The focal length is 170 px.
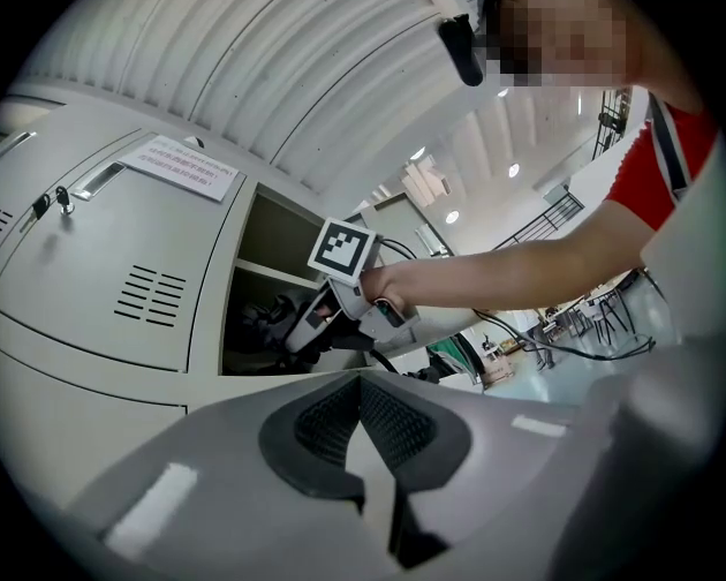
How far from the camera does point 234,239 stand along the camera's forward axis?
0.226m

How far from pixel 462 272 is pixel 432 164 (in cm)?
500.8

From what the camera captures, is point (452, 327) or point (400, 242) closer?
point (452, 327)

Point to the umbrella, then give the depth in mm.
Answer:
[261,324], 242 mm

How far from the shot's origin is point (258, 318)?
246mm

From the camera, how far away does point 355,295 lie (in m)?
0.193

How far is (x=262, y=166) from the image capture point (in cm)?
101.8

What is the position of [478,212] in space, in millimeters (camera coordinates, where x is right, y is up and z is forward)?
(3968, 2661, 5017)

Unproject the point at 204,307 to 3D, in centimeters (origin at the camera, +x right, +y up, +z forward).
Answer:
(-17.7, -1.9, 15.5)

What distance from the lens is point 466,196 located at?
477.1 cm

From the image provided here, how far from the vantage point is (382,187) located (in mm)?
3629

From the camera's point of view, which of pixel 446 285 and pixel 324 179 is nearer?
pixel 446 285

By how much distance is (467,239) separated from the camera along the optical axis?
5.210 metres

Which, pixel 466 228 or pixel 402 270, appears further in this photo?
pixel 466 228

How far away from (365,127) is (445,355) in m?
2.131

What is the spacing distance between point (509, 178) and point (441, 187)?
3332mm

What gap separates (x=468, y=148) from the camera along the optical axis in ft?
11.230

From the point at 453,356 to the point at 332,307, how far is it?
5.953ft
